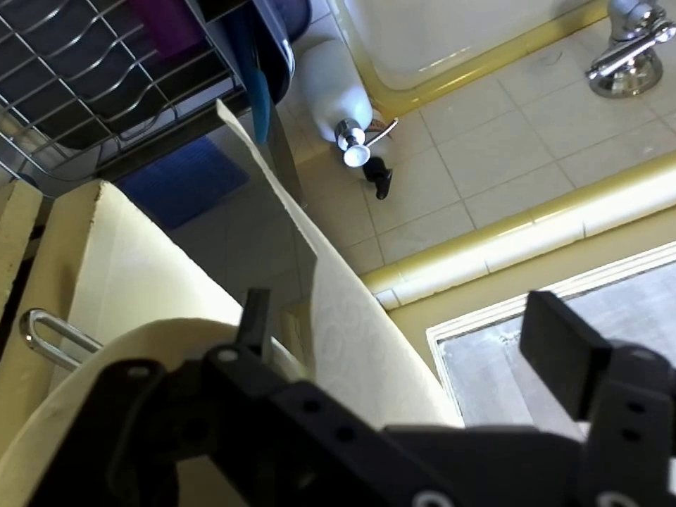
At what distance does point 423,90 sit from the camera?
73.9cm

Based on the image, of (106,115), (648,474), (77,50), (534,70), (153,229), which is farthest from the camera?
(534,70)

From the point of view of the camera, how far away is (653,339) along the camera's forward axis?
24.03 inches

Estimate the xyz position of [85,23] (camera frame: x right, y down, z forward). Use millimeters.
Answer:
(-270, -246, 534)

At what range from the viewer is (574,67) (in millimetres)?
668

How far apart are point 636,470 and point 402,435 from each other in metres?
0.036

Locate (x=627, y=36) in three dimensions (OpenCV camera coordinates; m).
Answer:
(0.300, -0.226, 0.564)

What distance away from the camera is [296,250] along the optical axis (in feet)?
2.215

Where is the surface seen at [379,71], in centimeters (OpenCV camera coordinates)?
(5.7, -25.2, 72.3)

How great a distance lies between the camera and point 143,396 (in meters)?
0.099

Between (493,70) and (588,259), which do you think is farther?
(493,70)

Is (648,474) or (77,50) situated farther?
(77,50)

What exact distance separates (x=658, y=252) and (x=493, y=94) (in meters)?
0.278

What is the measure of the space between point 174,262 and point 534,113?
1.577 ft

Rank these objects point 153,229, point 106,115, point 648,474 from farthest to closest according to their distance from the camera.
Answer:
1. point 106,115
2. point 153,229
3. point 648,474

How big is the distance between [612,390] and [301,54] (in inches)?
24.58

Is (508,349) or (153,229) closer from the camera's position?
(153,229)

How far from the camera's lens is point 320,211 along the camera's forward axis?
2.285ft

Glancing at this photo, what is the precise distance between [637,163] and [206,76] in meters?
0.481

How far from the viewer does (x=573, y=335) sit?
137 millimetres

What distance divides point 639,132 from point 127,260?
534mm

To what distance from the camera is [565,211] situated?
1.845ft

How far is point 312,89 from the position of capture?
60.2 centimetres
